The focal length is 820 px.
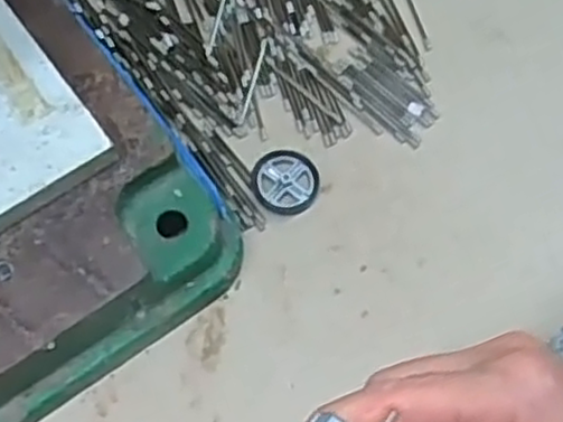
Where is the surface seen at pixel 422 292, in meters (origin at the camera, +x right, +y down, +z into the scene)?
(0.056, 0.032, 0.324)

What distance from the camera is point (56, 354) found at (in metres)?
0.281

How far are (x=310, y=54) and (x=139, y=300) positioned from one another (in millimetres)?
140

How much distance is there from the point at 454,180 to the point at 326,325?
0.083 meters

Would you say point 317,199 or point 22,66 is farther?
point 317,199

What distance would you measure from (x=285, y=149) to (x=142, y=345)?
102 millimetres

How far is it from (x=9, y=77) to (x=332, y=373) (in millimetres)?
163

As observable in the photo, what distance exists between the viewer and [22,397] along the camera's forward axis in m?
0.295

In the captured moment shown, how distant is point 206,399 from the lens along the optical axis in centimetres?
30.9

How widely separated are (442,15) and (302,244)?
0.428ft

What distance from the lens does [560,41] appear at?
372 mm

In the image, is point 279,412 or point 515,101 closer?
point 279,412

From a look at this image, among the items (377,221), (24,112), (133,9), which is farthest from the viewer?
(133,9)

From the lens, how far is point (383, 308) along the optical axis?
32.2 cm

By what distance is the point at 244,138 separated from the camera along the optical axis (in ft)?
1.163

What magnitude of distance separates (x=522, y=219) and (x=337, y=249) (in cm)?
7.8

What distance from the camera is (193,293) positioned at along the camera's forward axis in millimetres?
313

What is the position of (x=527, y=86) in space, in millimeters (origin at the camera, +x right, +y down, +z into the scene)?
(108, -55, 364)

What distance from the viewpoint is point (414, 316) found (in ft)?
1.050

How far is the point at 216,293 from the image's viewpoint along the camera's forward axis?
0.318 m

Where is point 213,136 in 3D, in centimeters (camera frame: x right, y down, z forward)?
(-2.9, -3.2, 35.3)

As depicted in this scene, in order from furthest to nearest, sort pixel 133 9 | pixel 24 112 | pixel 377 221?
pixel 133 9 > pixel 377 221 > pixel 24 112

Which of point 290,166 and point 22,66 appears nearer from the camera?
point 22,66
